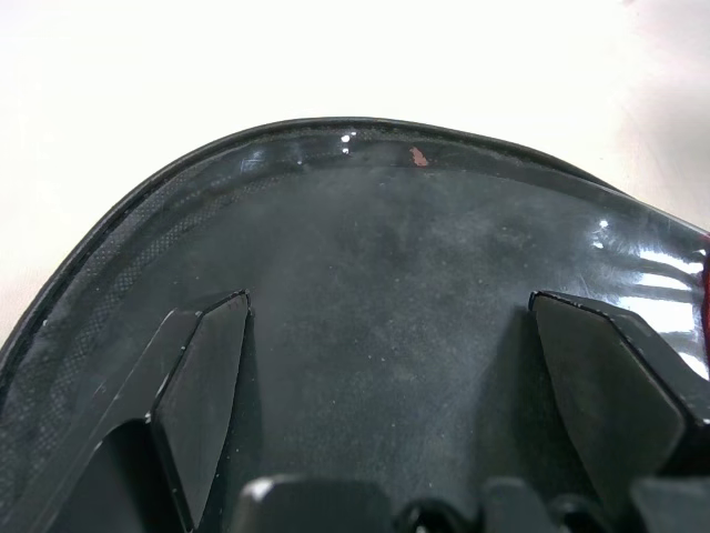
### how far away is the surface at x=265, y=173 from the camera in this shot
From the lens, the surface at x=265, y=173 is about 125 millimeters away.

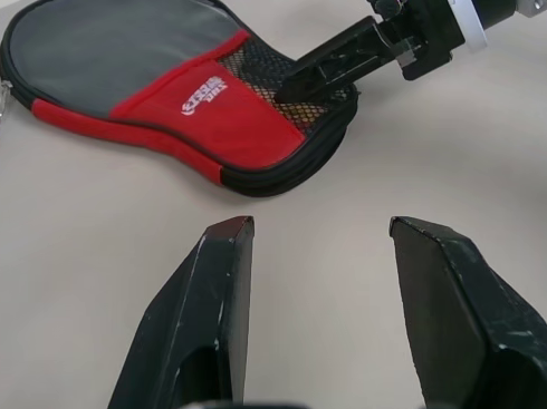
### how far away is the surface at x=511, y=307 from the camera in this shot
From the lens, the surface at x=511, y=307 is about 66 millimeters away.

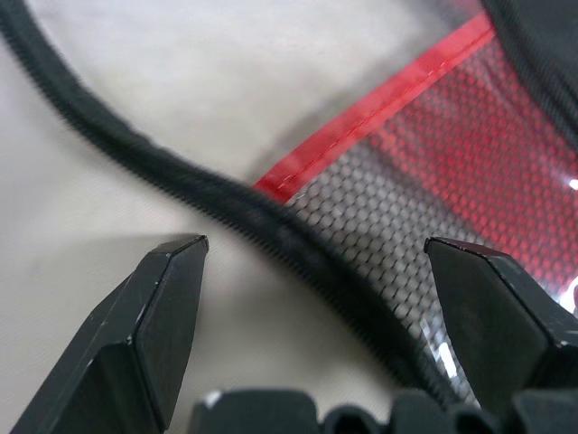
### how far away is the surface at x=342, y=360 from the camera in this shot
From the lens, the surface at x=342, y=360 is about 102 millimeters away.

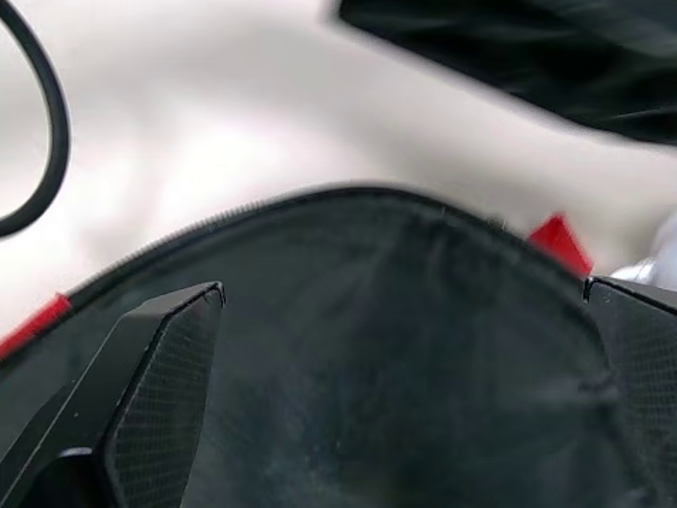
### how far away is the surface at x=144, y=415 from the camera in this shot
From the lens, the surface at x=144, y=415 is about 67 millimeters away.

